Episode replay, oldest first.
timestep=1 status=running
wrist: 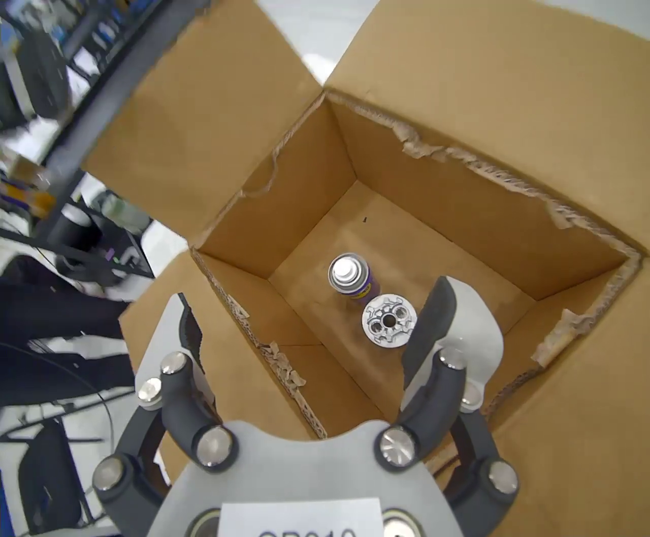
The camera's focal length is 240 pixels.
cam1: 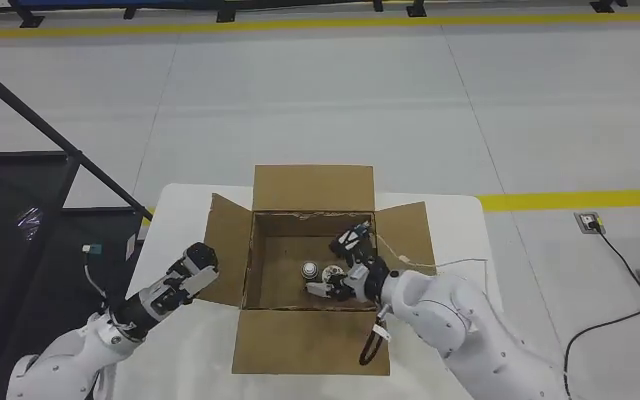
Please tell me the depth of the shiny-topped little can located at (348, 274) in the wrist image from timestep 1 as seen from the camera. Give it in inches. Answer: 10.7 inches
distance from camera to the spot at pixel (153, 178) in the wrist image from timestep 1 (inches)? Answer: 9.7 inches
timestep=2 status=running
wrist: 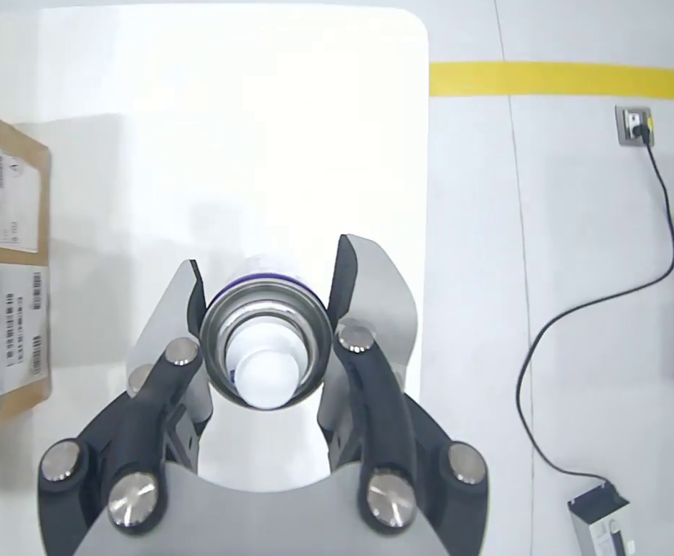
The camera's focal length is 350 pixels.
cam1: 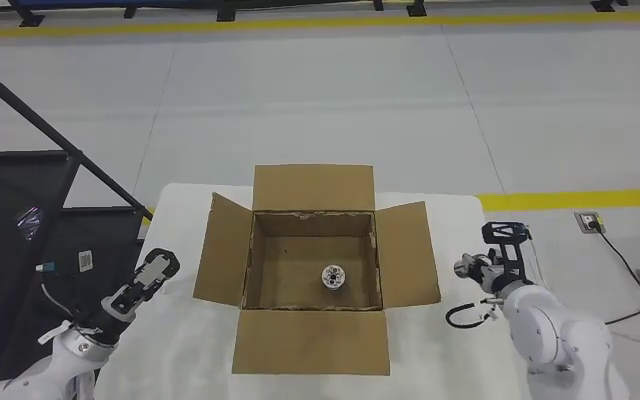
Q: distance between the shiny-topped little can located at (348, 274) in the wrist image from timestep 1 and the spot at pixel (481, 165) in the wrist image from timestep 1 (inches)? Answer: 6.1 inches
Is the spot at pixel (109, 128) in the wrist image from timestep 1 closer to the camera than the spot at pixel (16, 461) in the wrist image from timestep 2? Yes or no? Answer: yes
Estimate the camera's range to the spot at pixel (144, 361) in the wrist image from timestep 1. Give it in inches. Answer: 3.3 inches
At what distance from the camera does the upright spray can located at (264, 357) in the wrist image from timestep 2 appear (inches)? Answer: 3.4 inches
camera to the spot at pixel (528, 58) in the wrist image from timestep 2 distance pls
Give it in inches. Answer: 37.2 inches
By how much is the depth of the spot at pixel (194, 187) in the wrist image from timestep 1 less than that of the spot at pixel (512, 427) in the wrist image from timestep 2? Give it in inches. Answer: 25.5 inches
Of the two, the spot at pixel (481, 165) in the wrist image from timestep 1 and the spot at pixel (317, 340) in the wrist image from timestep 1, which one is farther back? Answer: the spot at pixel (317, 340) in the wrist image from timestep 1
